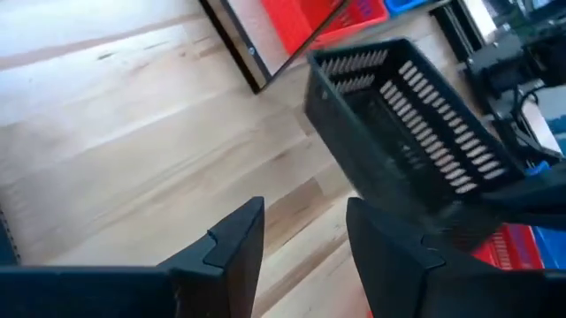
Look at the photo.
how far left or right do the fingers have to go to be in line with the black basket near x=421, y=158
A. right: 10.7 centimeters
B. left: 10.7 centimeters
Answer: A.
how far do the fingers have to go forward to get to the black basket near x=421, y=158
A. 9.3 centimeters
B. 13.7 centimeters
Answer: B.
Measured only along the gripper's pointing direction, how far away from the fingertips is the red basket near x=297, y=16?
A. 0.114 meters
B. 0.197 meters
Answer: B.
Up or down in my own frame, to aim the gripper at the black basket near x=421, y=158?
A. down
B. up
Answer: A.
